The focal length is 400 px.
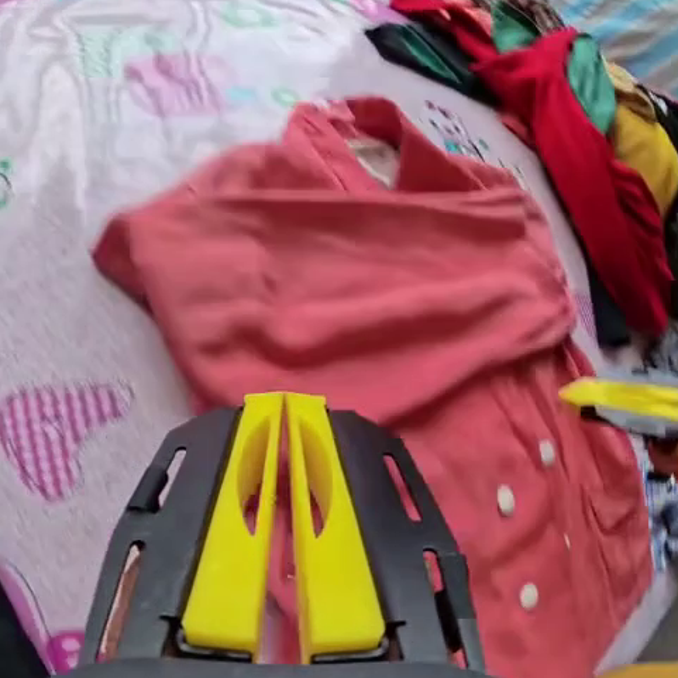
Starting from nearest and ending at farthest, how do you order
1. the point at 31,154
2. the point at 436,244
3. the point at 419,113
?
the point at 31,154 < the point at 436,244 < the point at 419,113

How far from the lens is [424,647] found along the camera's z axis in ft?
0.178

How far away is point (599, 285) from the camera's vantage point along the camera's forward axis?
2.128 feet

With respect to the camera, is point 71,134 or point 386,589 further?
point 71,134

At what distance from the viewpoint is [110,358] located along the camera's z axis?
0.265 metres

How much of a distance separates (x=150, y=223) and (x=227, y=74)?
1.026 ft

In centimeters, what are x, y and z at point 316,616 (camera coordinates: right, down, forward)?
(-0.2, 4.8, 5.8)

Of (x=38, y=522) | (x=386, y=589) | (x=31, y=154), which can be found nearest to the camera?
(x=386, y=589)

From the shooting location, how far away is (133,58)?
1.268 ft

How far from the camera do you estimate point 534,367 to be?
45.4cm

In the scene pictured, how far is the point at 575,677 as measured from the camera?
354mm

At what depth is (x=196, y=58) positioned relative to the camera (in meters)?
0.428

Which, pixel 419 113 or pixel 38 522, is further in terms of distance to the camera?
pixel 419 113

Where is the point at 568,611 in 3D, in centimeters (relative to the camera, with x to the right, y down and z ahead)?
(31.3, 32.5, 38.7)

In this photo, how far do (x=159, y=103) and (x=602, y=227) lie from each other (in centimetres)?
69.1

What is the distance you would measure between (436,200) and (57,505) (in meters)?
0.469

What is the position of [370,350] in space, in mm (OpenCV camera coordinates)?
(27, 9, 346)

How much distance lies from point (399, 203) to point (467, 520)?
0.318 metres

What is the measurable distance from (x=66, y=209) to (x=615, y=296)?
2.693 ft

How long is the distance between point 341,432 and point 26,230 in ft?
1.103

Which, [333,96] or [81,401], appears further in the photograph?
[333,96]

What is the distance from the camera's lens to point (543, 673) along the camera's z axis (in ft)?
1.105

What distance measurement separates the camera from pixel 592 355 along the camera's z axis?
1.911 feet
